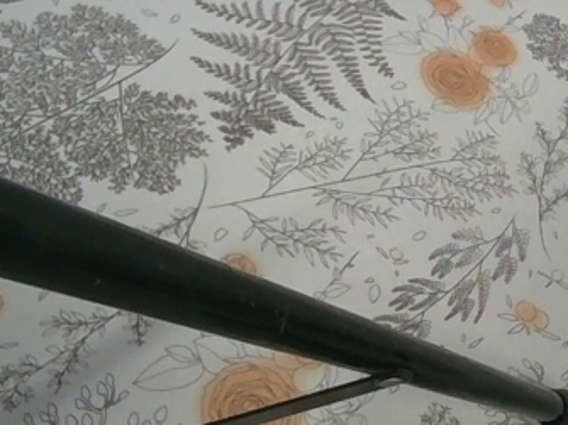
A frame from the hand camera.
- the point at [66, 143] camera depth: 13.0 inches
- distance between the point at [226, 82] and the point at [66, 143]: 3.1 inches
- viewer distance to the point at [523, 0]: 17.5 inches
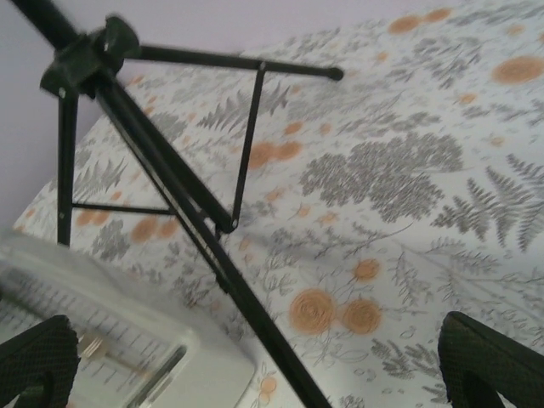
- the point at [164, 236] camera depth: 17.1 inches
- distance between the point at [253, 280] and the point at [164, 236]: 5.9 inches
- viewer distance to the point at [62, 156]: 11.4 inches
